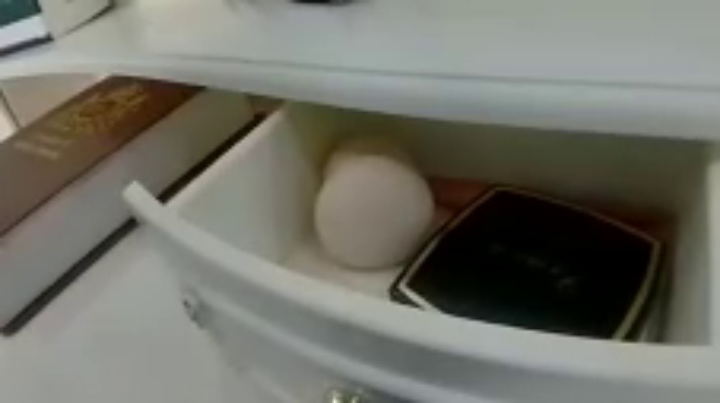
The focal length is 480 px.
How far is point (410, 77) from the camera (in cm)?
13.0
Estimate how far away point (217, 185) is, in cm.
17.9
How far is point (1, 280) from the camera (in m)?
0.223
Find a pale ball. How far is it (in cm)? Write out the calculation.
Location: (375, 211)
Endpoints: (356, 272), (392, 150)
Apparent span = √((392 − 356)² + (272 − 150)²) = 127 px
Real span ≈ 5.3 cm
Distance from the camera = focal length × real span / apparent span = 480 × 5.3 / 127 = 20.0 cm
